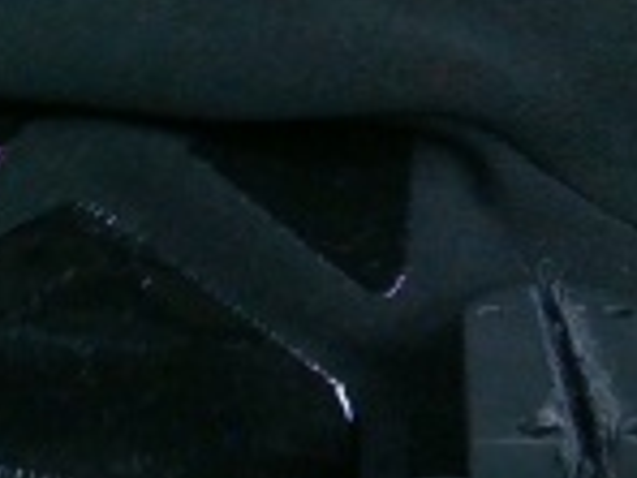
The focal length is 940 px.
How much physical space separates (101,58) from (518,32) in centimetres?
5.4

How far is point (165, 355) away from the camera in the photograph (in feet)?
0.311

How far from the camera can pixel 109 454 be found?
3.55 inches

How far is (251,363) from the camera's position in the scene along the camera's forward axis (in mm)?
95

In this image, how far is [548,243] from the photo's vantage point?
111 millimetres

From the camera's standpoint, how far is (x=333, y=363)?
0.314 ft

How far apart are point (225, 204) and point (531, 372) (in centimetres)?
3.8

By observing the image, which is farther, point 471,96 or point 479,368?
point 471,96

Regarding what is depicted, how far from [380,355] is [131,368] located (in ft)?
0.080

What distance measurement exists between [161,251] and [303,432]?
24 mm

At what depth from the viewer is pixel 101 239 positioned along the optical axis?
0.099 m

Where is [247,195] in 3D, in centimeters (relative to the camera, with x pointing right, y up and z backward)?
(-0.7, 0.5, -10.5)

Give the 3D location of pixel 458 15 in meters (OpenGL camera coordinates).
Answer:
(0.019, 0.029, -0.124)

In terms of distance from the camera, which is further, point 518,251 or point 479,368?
point 518,251

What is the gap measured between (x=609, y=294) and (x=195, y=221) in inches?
1.79

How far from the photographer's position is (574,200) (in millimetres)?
116

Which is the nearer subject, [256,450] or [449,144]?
[256,450]

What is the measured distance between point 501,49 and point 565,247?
29mm

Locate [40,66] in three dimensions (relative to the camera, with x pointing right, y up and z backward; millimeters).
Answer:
(-28, 18, -104)

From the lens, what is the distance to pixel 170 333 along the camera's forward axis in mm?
96

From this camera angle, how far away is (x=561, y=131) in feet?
0.392
